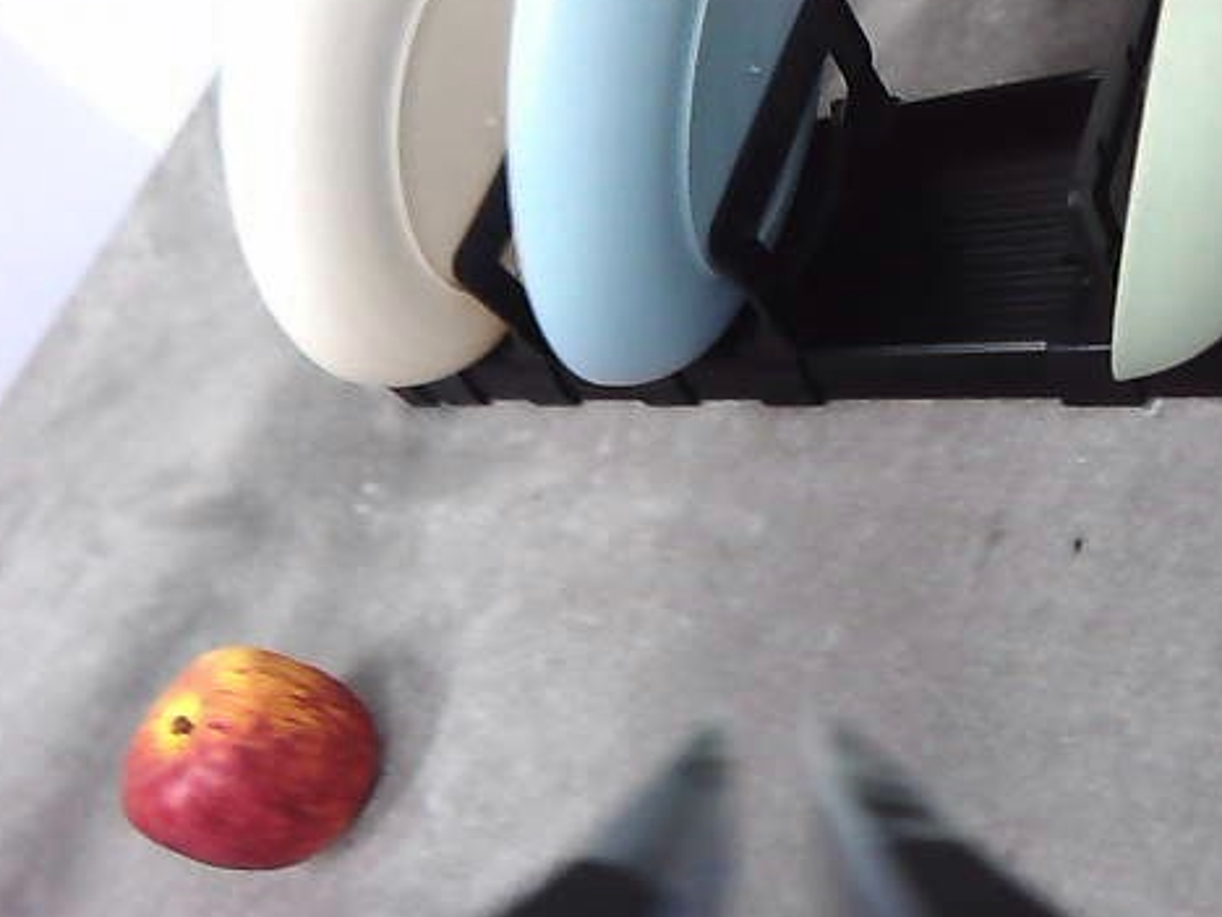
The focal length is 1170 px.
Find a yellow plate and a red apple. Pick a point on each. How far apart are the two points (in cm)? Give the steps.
Yellow plate: at (338, 134), depth ≈ 34.5 cm
Red apple: at (251, 756), depth ≈ 37.4 cm
Offset across the image ≈ 19.1 cm
Depth offset = 37.4 − 34.5 = 2.9 cm
Straight-line distance = √(offset across the image² + depth offset²) = √(19.1² + 2.9²) = 19.3 cm
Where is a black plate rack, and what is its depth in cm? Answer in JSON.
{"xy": [964, 239], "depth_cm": 38.7}
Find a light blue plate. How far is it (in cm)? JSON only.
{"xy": [625, 134], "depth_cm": 27.5}
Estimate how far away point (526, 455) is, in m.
0.462
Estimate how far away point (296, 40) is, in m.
0.326
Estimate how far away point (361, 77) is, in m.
0.344
